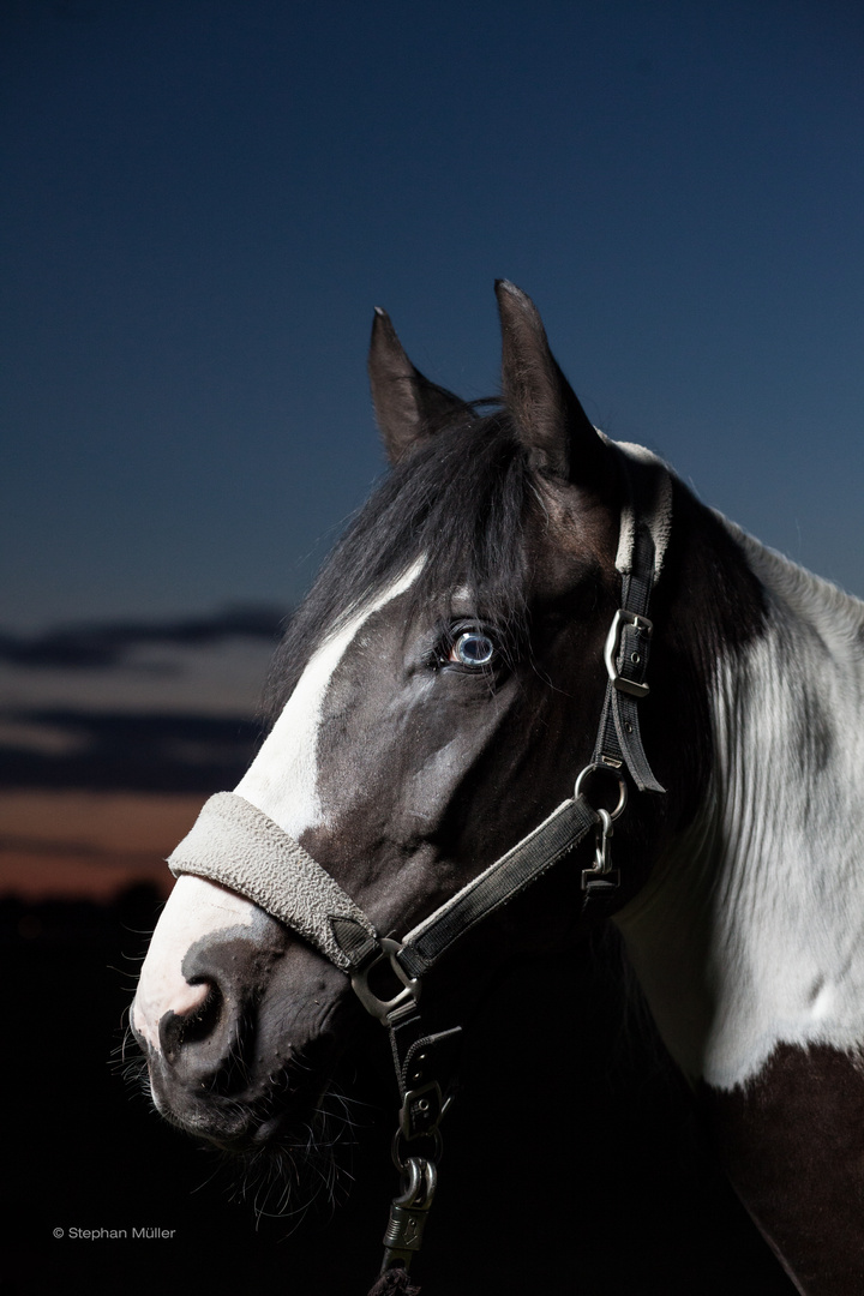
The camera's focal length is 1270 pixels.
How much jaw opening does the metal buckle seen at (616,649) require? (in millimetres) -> 33 millimeters.
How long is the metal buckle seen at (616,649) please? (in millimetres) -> 60 millimeters.
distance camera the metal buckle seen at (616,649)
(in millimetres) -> 903 millimeters.
